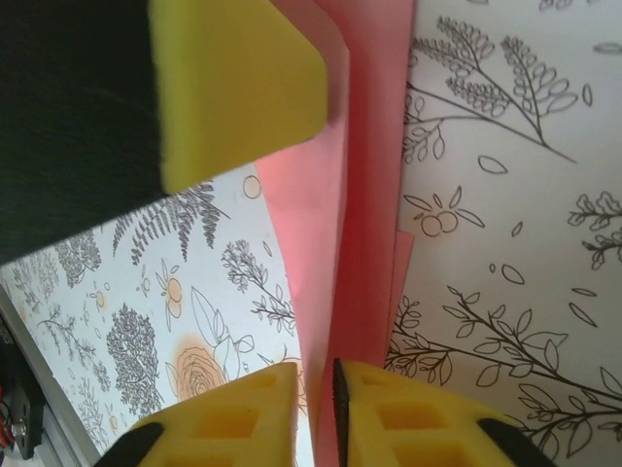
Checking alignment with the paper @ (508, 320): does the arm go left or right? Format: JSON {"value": "right"}
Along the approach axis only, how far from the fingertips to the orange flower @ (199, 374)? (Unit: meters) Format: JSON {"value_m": 0.049}
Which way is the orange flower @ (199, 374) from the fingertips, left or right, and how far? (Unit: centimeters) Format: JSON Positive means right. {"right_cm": -4.9}
